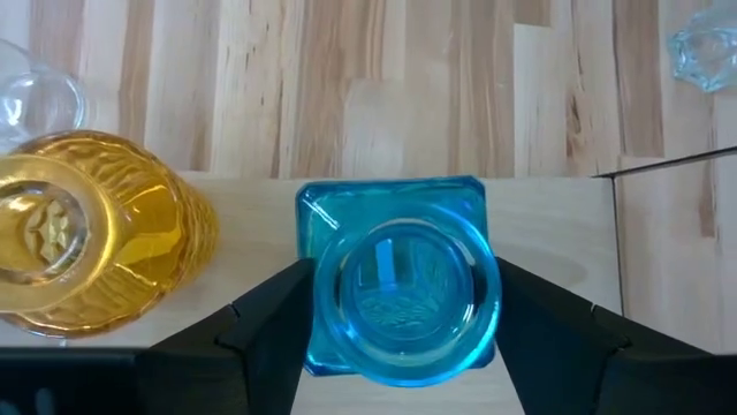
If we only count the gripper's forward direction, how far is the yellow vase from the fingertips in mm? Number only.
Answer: 8
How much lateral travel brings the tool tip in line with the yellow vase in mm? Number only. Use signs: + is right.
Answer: -91
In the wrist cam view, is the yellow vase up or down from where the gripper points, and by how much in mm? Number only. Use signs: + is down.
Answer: -12
